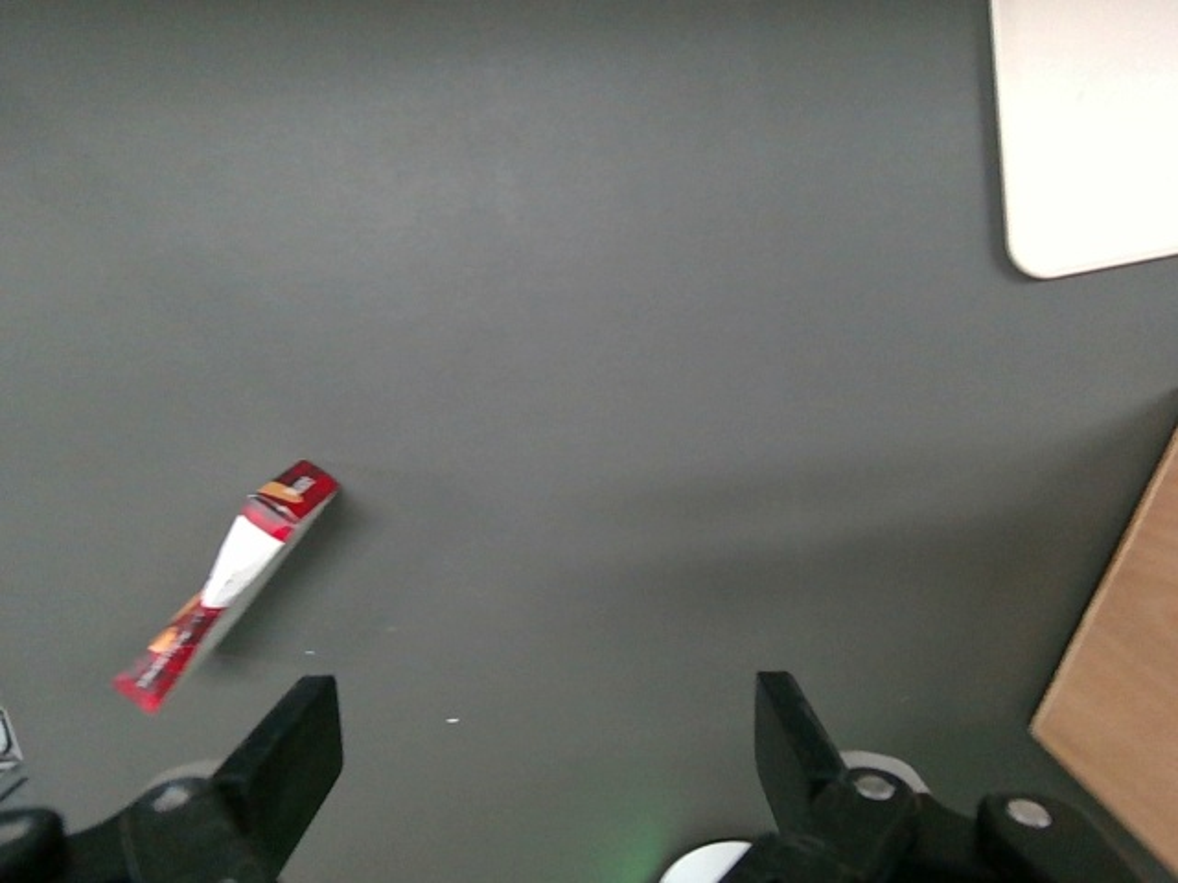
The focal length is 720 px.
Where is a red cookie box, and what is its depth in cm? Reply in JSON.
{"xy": [227, 585], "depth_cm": 54.7}
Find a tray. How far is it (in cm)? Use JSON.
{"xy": [1085, 127], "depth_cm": 56.1}
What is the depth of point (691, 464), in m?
0.628
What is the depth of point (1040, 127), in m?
0.562
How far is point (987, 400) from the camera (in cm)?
61.1
